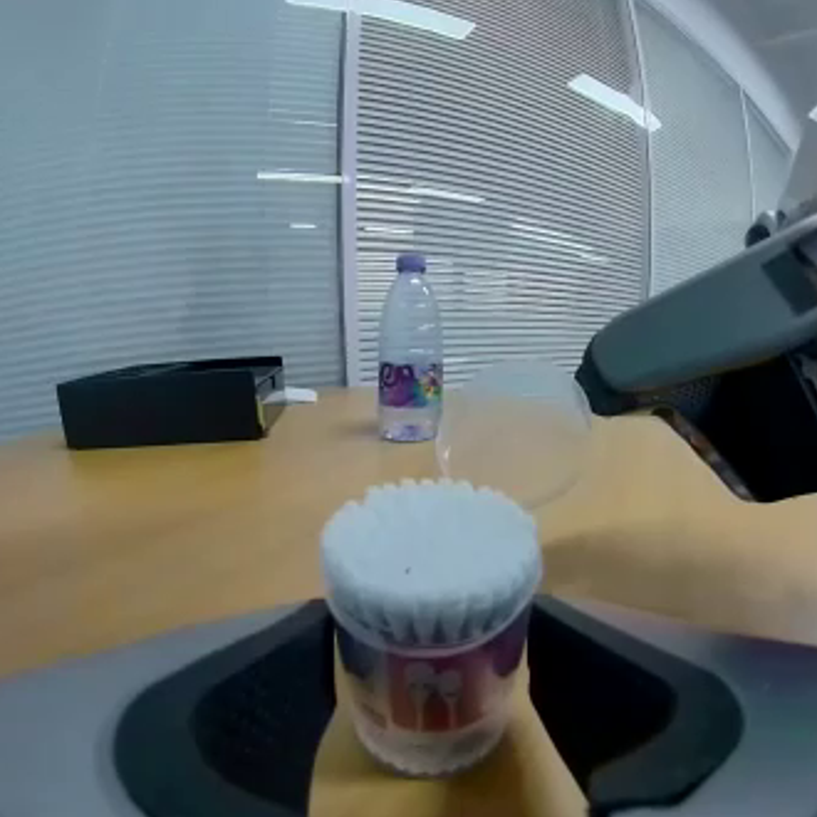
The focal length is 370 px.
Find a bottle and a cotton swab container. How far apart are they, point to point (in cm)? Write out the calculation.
Bottle: pixel (409, 328), depth ~ 37.7 cm
Cotton swab container: pixel (429, 568), depth ~ 7.1 cm
Offset in the image plane ~ 12.6 cm
Depth offset = 37.7 - 7.1 = 30.6 cm
Total distance = sqrt(offset in the image plane**2 + depth offset**2) = sqrt(12.6**2 + 30.6**2) = 33.1 cm
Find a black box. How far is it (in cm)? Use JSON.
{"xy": [189, 402], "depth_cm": 37.7}
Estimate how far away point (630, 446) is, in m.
0.394
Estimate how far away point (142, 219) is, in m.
0.577
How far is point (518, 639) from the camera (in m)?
0.079
